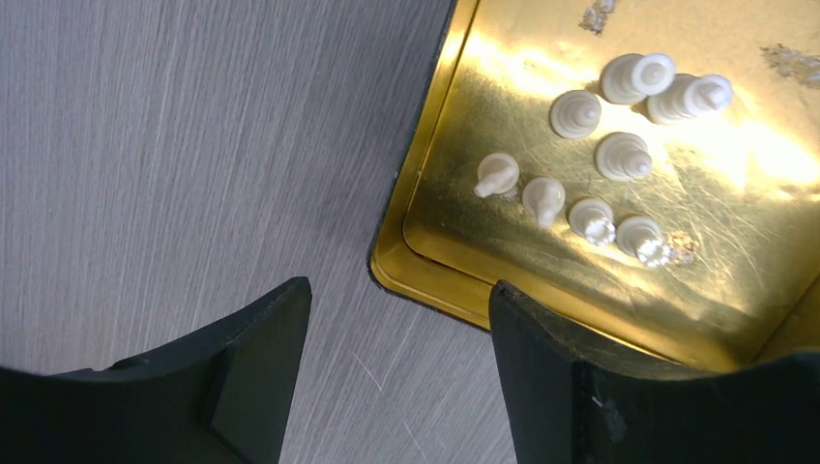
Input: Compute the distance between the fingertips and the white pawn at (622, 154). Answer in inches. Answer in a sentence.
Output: I'd put it at 4.1 in.
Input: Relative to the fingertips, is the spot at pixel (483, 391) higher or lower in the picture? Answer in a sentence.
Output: The spot at pixel (483, 391) is lower in the picture.
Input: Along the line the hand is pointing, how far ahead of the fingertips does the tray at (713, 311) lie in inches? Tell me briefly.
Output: Approx. 0.4 in.
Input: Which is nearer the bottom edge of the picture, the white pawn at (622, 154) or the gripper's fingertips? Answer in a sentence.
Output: The gripper's fingertips are closer to the bottom edge than the white pawn at (622, 154).
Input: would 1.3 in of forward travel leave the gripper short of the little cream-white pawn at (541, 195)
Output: yes
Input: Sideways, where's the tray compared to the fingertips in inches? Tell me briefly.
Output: Roughly 5.5 in to the right.
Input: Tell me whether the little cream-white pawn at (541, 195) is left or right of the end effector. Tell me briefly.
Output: Going by the photo, right.
